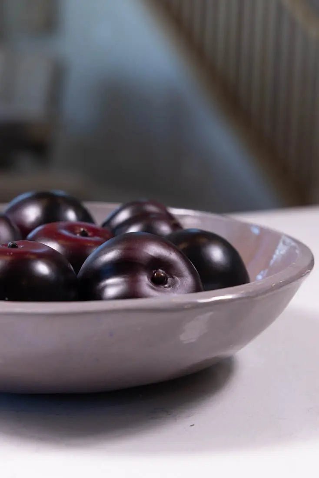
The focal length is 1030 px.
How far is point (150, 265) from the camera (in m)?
0.483
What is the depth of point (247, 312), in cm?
46.6
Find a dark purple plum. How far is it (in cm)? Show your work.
Position in the image: (137, 269)
Opposite edges: (79, 272), (194, 267)
Size in pixels = √((194 - 79)² + (272 - 267)²) = 115 px
Actual size ≈ 5.4 cm
Depth = focal length × actual size / size in pixels = 1030 × 5.4 / 115 = 48.4 cm
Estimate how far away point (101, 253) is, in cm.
48.7
